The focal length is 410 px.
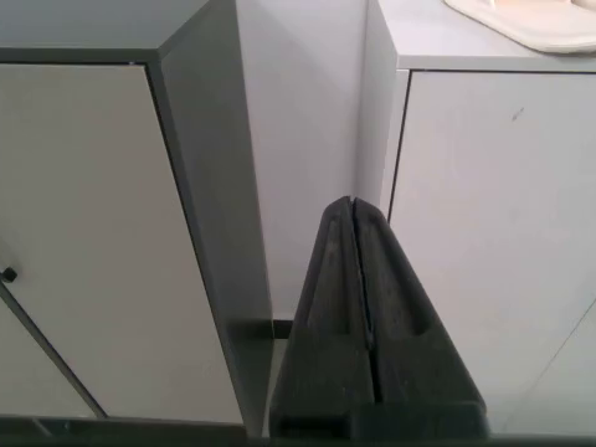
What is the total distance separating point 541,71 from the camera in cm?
24.4

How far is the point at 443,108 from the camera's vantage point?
0.859 feet

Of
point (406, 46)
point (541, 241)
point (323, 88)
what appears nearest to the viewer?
point (406, 46)

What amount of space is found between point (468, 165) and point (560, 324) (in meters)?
0.255

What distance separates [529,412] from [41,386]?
0.702 metres

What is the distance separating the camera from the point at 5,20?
0.310 m

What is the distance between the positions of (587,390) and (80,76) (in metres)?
0.670

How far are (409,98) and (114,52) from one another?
0.189 metres

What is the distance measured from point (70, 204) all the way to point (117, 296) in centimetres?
12.1

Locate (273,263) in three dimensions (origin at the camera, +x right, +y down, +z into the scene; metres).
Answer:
(-0.043, 0.074, 0.744)

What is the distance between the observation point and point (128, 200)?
34.0 cm

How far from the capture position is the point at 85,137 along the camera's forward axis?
0.302 m

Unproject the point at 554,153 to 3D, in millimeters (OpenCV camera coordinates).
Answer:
(181, -50, 276)

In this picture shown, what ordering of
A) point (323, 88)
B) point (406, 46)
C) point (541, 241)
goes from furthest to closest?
1. point (323, 88)
2. point (541, 241)
3. point (406, 46)

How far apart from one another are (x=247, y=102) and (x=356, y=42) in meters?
0.157

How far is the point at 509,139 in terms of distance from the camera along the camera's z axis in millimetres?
272

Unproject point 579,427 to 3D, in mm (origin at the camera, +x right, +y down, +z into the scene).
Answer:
(447, 324, 611)

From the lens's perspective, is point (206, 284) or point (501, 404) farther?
point (501, 404)

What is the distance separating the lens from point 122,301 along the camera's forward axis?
1.419ft

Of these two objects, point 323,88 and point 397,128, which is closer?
point 397,128

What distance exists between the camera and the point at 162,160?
1.027ft

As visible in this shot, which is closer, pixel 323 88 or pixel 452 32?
pixel 452 32

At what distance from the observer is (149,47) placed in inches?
10.36
